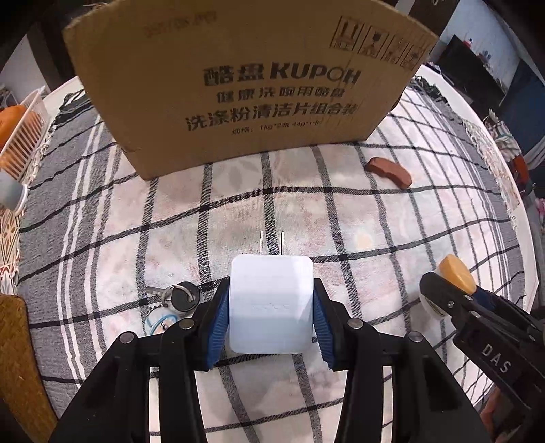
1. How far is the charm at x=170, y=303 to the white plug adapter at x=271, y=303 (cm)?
7.6cm
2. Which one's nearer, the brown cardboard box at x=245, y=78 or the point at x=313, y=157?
the brown cardboard box at x=245, y=78
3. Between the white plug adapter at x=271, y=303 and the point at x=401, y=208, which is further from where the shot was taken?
the point at x=401, y=208
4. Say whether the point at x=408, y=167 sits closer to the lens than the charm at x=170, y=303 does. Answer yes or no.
no
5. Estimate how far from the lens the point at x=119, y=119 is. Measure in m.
0.087m
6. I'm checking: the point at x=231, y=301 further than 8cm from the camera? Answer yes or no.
yes
